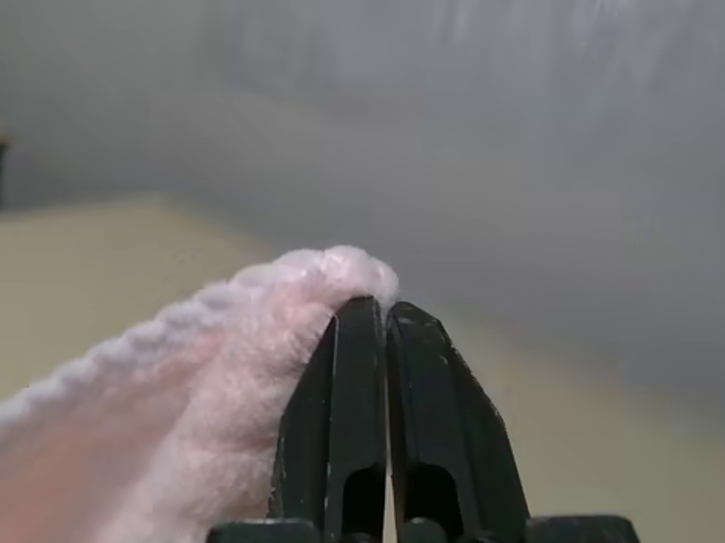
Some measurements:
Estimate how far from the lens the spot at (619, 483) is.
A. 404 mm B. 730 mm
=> B
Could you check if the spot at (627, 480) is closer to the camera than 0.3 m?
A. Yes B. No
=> B
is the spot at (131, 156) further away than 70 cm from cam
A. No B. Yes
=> B
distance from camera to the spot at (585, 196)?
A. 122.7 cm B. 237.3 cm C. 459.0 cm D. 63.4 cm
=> A
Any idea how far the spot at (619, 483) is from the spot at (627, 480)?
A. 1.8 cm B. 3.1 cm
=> A
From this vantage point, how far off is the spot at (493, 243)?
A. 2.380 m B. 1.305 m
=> B
